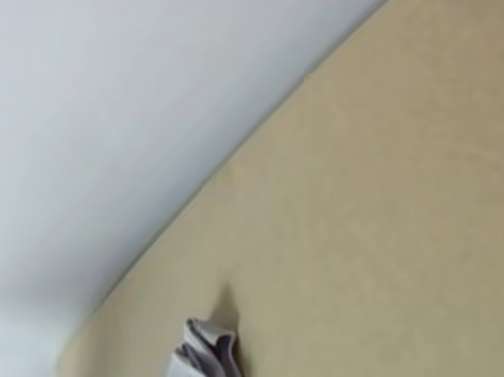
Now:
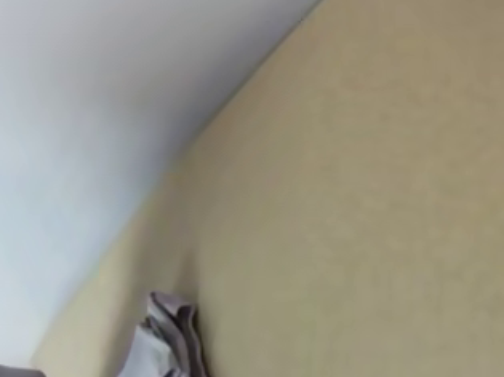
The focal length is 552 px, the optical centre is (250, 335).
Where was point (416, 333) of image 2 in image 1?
out of view
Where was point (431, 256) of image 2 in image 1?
[496, 316]
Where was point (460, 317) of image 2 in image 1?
out of view
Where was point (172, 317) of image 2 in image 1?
[210, 346]
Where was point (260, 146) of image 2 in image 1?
[306, 171]
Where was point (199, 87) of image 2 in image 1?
[237, 100]
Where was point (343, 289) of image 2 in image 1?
[399, 340]
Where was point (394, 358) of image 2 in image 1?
out of view
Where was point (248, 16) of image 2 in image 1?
[293, 28]
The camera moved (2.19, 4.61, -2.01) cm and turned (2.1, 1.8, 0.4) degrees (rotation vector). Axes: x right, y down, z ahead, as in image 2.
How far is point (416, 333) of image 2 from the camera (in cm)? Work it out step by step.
In image 1: out of view, so can't triangulate
Depth: about 32.0 cm
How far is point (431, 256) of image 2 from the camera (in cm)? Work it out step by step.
In image 1: (496, 316)
Lens distortion: too large to triangulate
Depth: about 31.4 cm
